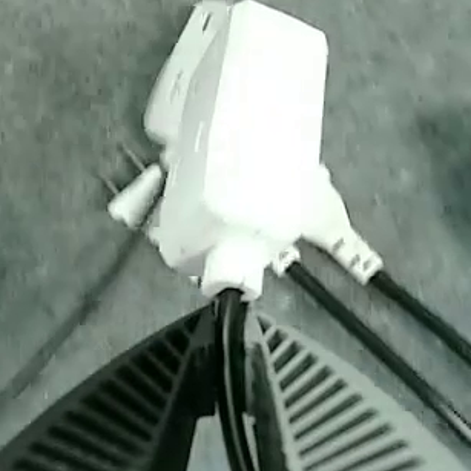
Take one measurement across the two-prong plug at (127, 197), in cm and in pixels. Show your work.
Actual span ≈ 2.4 cm
Edges: (121, 221), (139, 156)
Span in the image = √((139 - 121)² + (221 - 156)²) = 67 px
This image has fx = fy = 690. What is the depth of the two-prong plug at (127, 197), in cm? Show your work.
Distance = focal length × actual span / span in the image = 690 × 2.4 / 67 = 24.7 cm
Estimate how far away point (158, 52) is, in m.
0.244
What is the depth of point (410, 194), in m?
0.228
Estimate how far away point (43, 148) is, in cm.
25.0
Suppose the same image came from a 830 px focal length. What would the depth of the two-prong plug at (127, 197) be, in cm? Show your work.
Distance = focal length × actual span / span in the image = 830 × 2.4 / 67 = 29.7 cm
